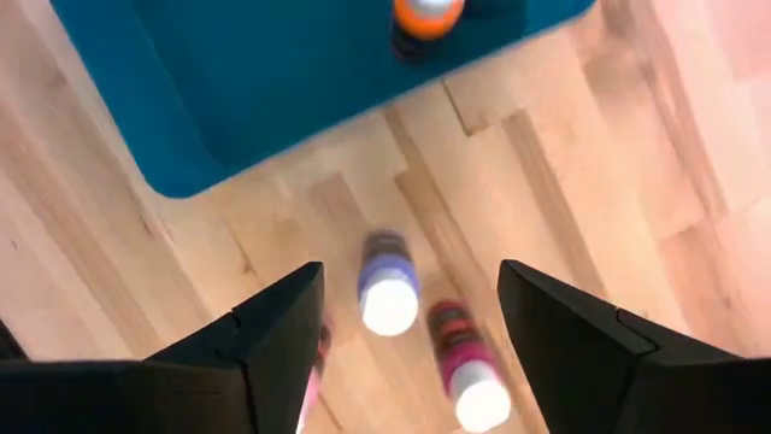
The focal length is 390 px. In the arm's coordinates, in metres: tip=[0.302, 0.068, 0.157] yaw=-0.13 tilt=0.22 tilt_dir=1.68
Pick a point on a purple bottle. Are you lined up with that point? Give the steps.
Purple bottle: at (388, 289)
Going straight down, the gripper lands at: (411, 207)
Error right in the image ~ -0.012 m
Error up in the image ~ -0.027 m
Image right, in the arm's axes = (cos(yaw), sin(yaw)) = (cos(-0.13), sin(-0.13)) = (0.992, -0.130)
Image up, in the arm's axes = (-sin(yaw), cos(yaw)) = (0.130, 0.992)
Move = error right * image right + error up * image up = -0.012 * (0.992, -0.130) + (-0.027) * (0.130, 0.992) = (-0.015, -0.025) m
New position = tip + move = (0.302, 0.068) + (-0.015, -0.025) = (0.287, 0.043) m
Distance to move = sqrt((-0.015)**2 + (-0.025)**2) = 0.029 m
Lined up (within 0.02 m)? 0.029 >= 0.02, so no
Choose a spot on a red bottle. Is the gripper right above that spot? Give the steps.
Red bottle: at (466, 367)
Going straight down, the gripper lands at: (411, 207)
Error right in the image ~ 0.029 m
Error up in the image ~ -0.075 m
Image right, in the arm's axes = (cos(yaw), sin(yaw)) = (cos(-0.13), sin(-0.13)) = (0.992, -0.130)
Image up, in the arm's axes = (-sin(yaw), cos(yaw)) = (0.130, 0.992)
Move = error right * image right + error up * image up = 0.029 * (0.992, -0.130) + (-0.075) * (0.130, 0.992) = (0.019, -0.078) m
New position = tip + move = (0.302, 0.068) + (0.019, -0.078) = (0.321, -0.010) m
Distance to move = sqrt(0.019**2 + (-0.078)**2) = 0.080 m
Lined up (within 0.02 m)? 0.080 >= 0.02, so no
